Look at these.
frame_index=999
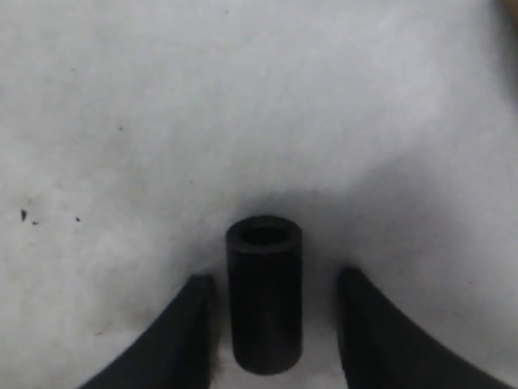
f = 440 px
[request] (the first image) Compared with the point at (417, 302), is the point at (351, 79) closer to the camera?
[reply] Yep.
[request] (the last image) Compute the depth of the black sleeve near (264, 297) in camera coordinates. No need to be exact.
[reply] Around 98 mm.
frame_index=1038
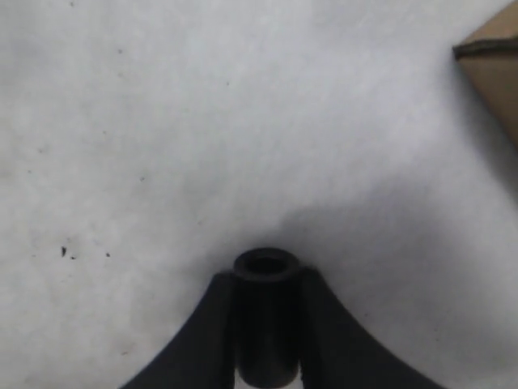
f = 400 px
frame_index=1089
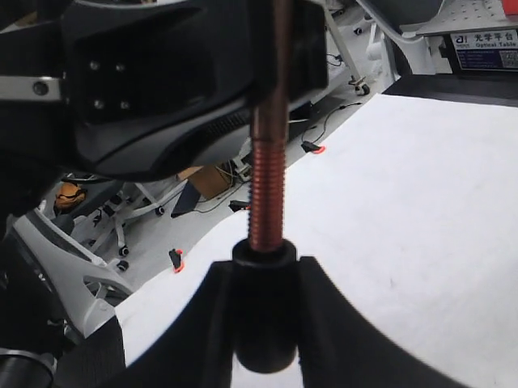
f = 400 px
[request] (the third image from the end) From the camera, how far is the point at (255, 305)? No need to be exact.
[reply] Around 100 mm.
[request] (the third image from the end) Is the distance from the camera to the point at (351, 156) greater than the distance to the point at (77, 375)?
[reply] Nope.
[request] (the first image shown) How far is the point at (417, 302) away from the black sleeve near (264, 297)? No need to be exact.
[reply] Around 48 mm.
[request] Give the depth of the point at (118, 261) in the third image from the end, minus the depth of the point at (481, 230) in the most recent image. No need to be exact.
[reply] -281 mm.
